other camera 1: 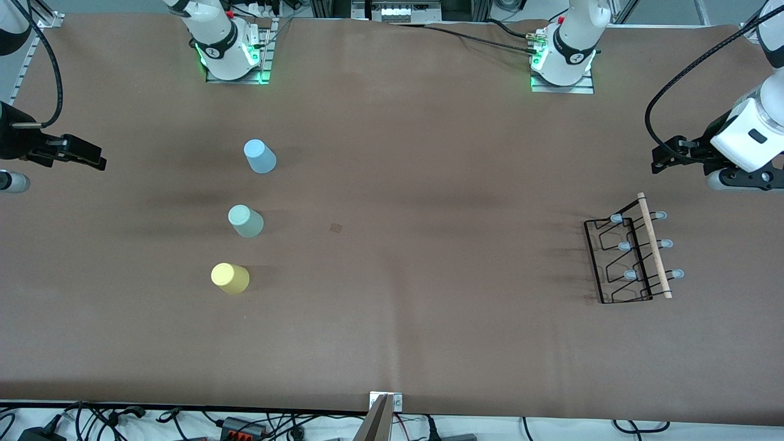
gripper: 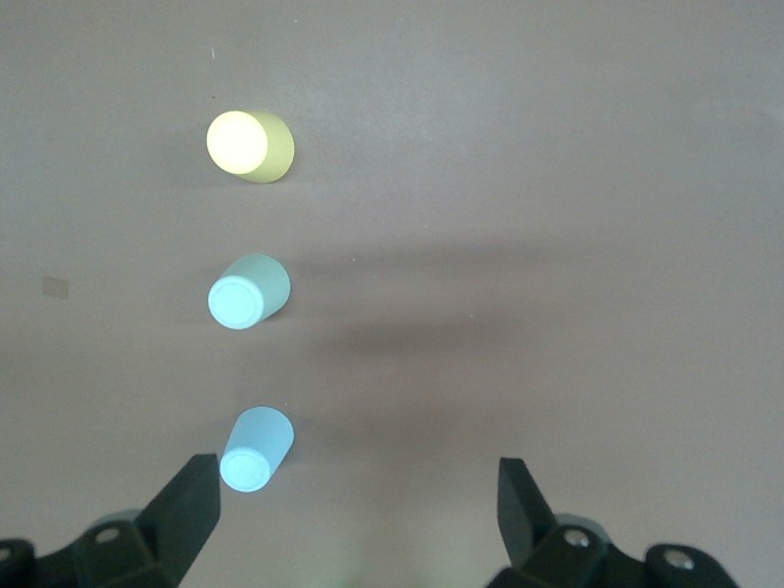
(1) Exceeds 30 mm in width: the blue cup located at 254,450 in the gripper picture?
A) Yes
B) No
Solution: A
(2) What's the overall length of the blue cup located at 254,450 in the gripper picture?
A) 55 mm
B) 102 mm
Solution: B
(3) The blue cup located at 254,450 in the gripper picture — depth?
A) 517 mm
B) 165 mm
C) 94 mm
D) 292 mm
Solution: A
